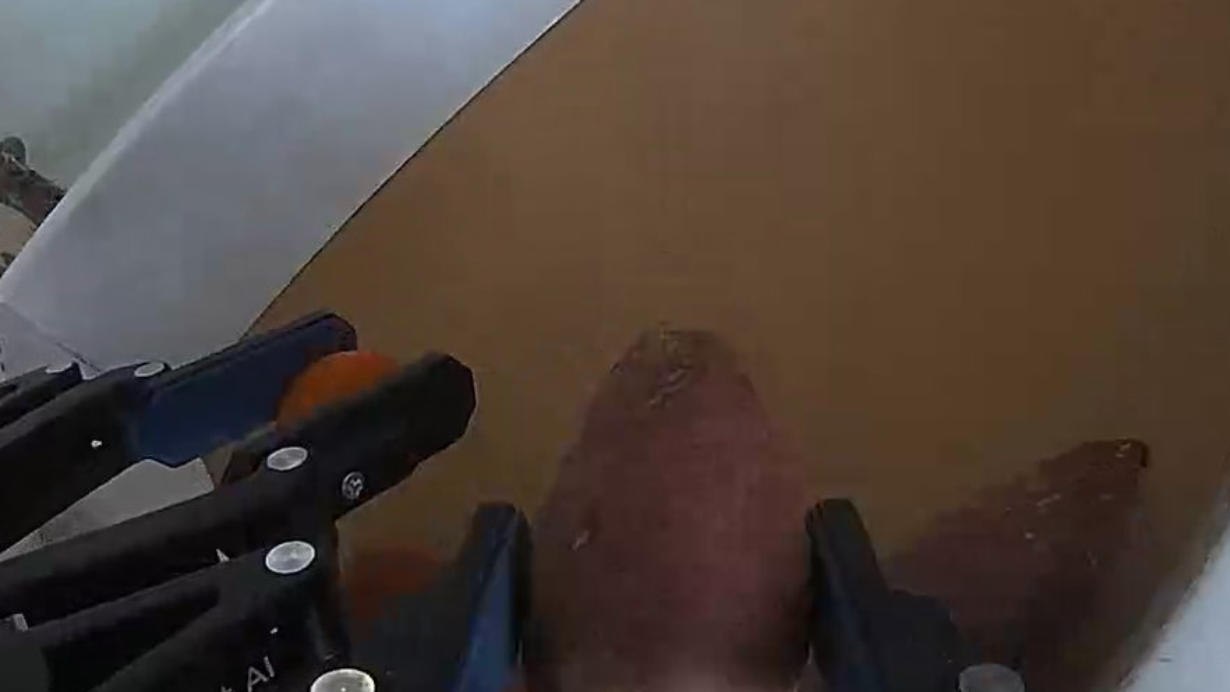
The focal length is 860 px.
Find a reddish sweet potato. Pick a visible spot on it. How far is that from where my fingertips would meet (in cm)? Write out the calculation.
Where the fingertips would meet: at (665, 542), depth ≈ 12.9 cm
Reddish sweet potato: at (665, 648), depth ≈ 9.8 cm
Forward = object depth - fingertip depth = 9.8 - 12.9 = -3.1 cm
Right of the fingertips ≈ 0.0 cm
Down from the fingertips ≈ 0.5 cm
Distance = √(forward² + right² + down²) = √((-3.1)² + 0.0² + 0.5²) = 3.1 cm
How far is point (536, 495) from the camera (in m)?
0.23
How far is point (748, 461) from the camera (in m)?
0.11
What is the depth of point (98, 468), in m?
0.14
